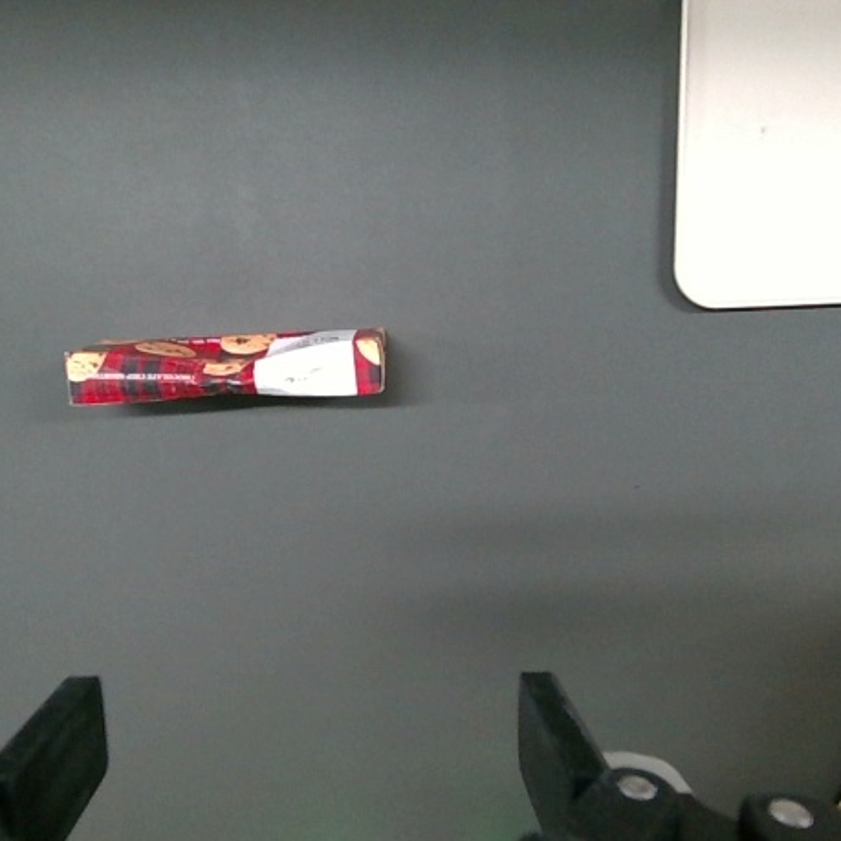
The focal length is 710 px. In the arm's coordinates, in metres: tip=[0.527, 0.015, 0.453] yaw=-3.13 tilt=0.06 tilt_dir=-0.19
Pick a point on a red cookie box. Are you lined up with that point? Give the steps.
Red cookie box: at (226, 369)
Spot straight below the gripper: (373, 431)
Gap right in the image ≈ -0.106 m
Gap up in the image ≈ 0.055 m
Image right, in the arm's axes = (cos(yaw), sin(yaw)) = (cos(-3.13), sin(-3.13)) = (-1.000, -0.012)
Image up, in the arm's axes = (-sin(yaw), cos(yaw)) = (0.012, -1.000)
Move = gap right * image right + gap up * image up = -0.106 * (-1.000, -0.012) + 0.055 * (0.012, -1.000) = (0.107, -0.054) m
Target = tip + move = (0.527, 0.015) + (0.107, -0.054) = (0.634, -0.039) m
Distance to move = sqrt(0.107^2 + (-0.054)^2) = 0.120 m
Lined up (within 0.02 m)? 0.120 >= 0.02, so no
